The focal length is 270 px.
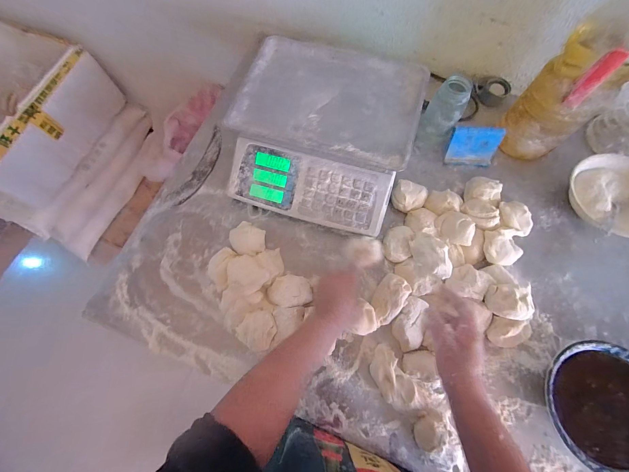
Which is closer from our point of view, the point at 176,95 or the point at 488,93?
the point at 488,93

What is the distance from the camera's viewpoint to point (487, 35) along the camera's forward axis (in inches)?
21.70

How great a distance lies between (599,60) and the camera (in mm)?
390

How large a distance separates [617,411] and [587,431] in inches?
1.99

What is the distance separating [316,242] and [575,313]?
47.7 centimetres

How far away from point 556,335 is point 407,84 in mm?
522

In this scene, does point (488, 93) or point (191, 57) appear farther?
point (191, 57)

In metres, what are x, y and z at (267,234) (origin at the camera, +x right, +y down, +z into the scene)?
(-0.094, -0.002, 0.538)

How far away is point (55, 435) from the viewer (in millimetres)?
1228

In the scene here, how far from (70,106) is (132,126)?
0.925 feet

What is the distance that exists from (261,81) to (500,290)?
0.579 m

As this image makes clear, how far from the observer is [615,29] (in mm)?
365

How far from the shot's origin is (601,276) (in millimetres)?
486

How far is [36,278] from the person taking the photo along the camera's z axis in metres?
1.438

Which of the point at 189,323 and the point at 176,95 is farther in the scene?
the point at 176,95

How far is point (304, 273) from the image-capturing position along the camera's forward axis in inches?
20.41

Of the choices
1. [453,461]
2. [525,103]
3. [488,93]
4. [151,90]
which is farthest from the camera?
[151,90]

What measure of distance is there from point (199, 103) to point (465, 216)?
0.984m

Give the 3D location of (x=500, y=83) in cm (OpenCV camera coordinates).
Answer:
(42.0, -34.3, 60.7)

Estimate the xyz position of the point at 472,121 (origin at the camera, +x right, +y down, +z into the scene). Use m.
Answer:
(0.373, -0.271, 0.635)

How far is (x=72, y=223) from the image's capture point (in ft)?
4.002

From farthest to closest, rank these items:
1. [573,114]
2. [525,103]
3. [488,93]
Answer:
[488,93] → [525,103] → [573,114]

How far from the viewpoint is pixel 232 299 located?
18.21 inches
